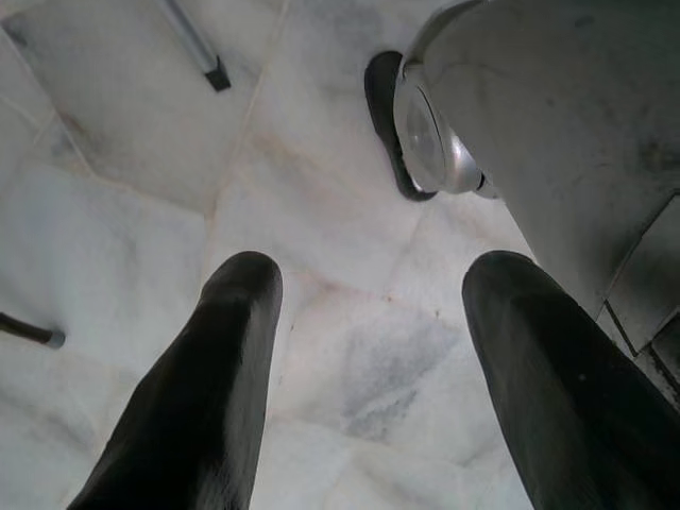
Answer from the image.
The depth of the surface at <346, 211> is 57.6 centimeters.
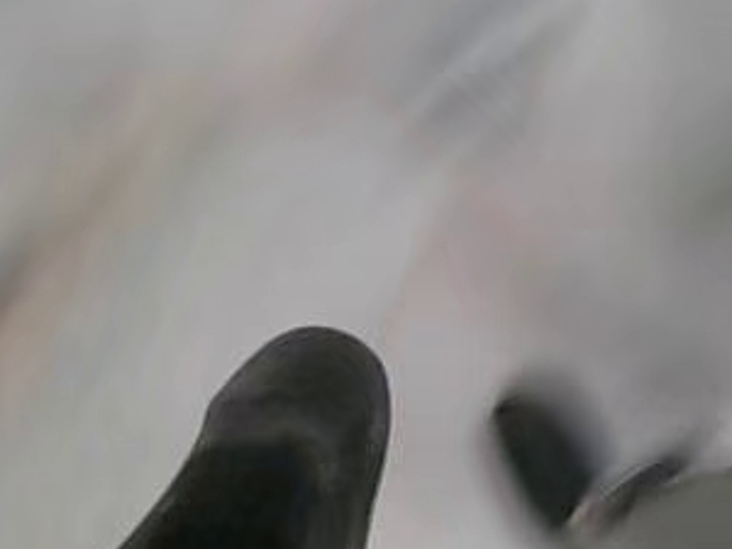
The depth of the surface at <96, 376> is 65.2 centimeters.
